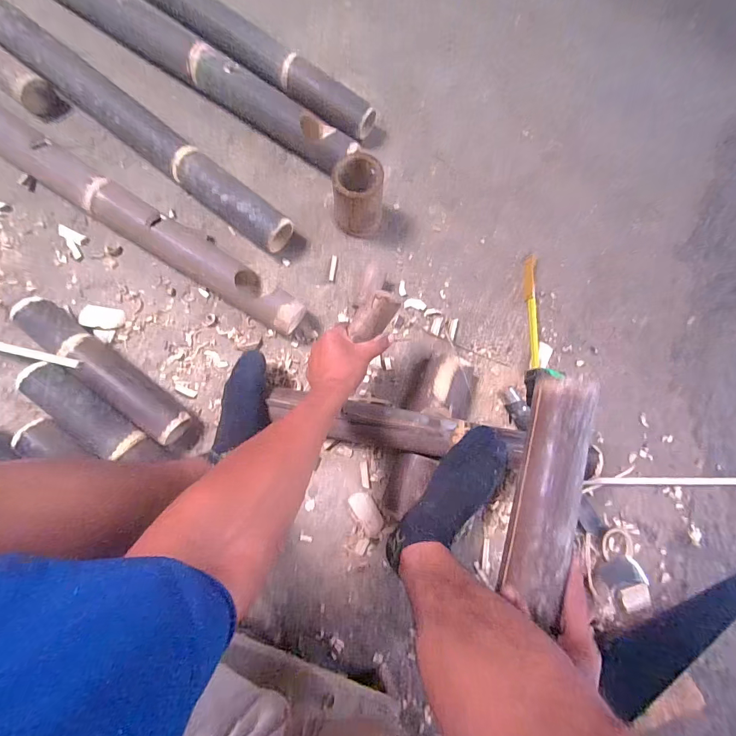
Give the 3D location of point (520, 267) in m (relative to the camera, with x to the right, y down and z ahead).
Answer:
(0.302, -0.198, 0.725)

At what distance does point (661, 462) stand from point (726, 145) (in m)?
0.786

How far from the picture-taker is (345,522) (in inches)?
23.38

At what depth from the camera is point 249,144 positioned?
0.717 m

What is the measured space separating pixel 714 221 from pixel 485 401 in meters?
0.693

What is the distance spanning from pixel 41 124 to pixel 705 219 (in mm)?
1352

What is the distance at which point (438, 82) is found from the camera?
0.783m

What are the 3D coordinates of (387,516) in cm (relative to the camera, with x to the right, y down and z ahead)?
(3.1, 24.3, 60.1)

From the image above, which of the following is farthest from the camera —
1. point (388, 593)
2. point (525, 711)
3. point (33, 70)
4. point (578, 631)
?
point (33, 70)

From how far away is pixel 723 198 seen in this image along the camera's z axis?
82.7cm

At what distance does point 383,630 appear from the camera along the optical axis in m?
0.563

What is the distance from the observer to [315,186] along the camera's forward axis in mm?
717

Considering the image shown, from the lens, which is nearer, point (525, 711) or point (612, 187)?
point (525, 711)

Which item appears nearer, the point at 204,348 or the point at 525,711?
the point at 525,711

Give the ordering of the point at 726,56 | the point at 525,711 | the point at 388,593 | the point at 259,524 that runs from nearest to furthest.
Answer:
1. the point at 525,711
2. the point at 259,524
3. the point at 388,593
4. the point at 726,56

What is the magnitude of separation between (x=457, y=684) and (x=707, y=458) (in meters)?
0.740

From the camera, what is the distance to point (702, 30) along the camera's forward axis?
90.4 cm

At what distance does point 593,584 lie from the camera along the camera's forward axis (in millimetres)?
598

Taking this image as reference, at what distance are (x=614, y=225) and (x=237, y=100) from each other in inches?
31.33

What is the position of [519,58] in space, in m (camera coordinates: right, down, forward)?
(0.341, -0.696, 0.826)

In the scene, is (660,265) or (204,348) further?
(660,265)

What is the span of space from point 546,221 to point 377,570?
2.415ft

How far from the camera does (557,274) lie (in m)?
0.742
